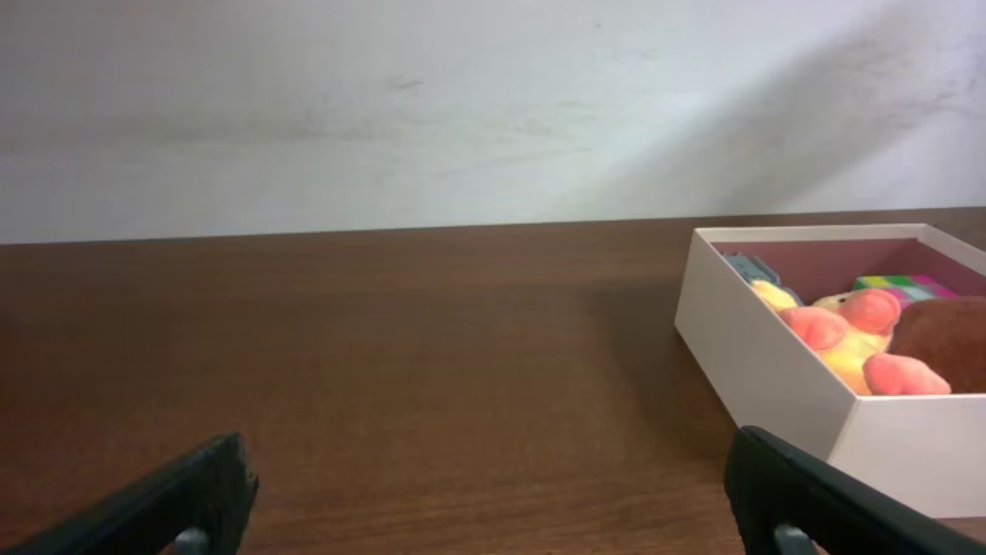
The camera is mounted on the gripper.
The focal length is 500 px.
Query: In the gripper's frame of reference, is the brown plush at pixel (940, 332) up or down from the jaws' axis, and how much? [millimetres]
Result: down by 85mm
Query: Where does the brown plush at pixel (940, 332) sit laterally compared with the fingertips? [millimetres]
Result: right by 263mm
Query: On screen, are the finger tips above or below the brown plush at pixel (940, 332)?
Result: below
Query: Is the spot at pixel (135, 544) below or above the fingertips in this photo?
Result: below
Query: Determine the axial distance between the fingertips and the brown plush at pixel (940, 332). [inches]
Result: around 7.0in
